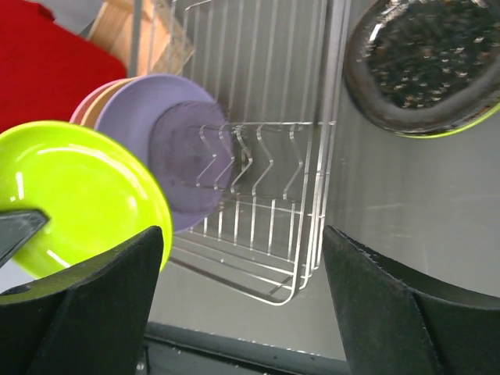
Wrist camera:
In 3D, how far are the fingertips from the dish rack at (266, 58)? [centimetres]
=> Around 35.4 centimeters.
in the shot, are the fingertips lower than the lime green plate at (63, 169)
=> Yes.
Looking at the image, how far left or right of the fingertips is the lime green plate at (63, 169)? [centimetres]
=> Left 13.8 centimeters.
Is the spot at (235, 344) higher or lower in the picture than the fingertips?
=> Lower.
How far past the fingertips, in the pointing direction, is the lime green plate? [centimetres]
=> Around 8.1 centimeters.
